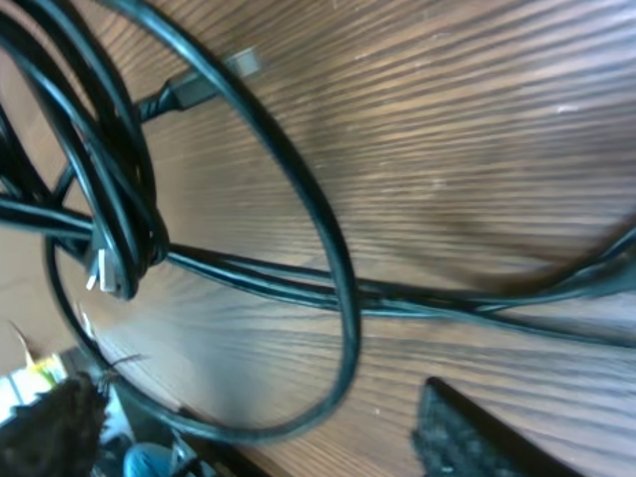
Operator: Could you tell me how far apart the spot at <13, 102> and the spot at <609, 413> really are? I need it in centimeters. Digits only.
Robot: 76.6
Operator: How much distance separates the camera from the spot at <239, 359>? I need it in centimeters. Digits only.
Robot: 32.3
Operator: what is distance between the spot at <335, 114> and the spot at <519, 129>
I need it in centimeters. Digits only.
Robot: 6.8
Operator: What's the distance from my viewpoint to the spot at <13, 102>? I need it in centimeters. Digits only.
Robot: 61.7
